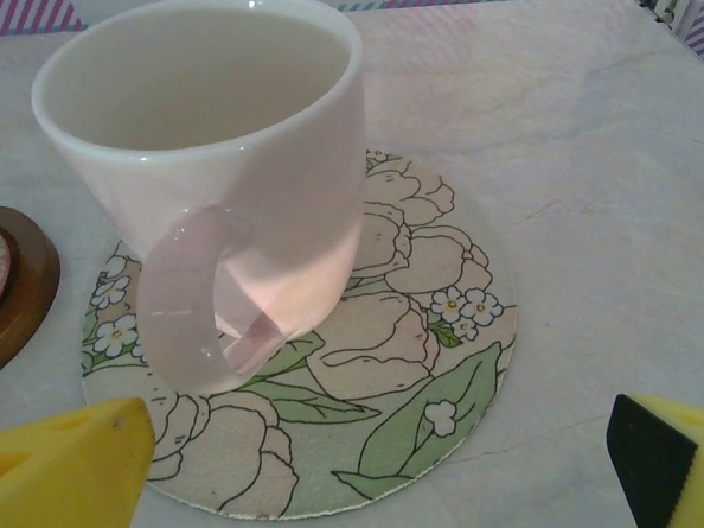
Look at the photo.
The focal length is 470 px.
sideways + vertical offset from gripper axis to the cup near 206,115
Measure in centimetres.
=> left: 5.9 cm, up: 4.2 cm
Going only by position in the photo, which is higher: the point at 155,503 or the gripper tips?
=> the gripper tips
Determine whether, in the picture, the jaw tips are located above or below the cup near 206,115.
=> below
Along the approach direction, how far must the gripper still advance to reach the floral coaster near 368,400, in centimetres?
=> 5.5 cm
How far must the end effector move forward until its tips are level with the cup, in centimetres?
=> 9.3 cm
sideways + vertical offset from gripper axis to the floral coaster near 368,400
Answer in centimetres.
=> left: 0.4 cm, down: 4.9 cm
